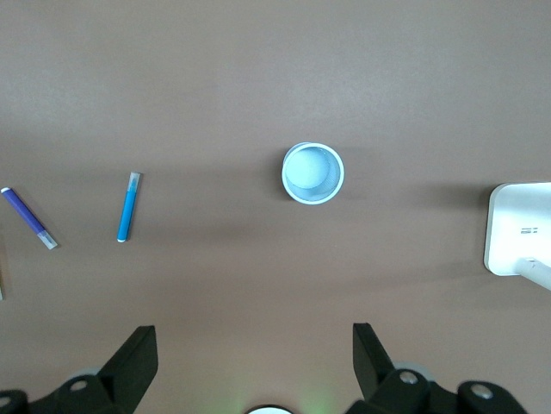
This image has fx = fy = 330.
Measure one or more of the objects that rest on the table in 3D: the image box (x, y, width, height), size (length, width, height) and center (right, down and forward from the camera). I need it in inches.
light blue cup: [282, 142, 62, 62]; [3.5, 3.5, 3.2]; [2.2, -2.2, 21.1] in

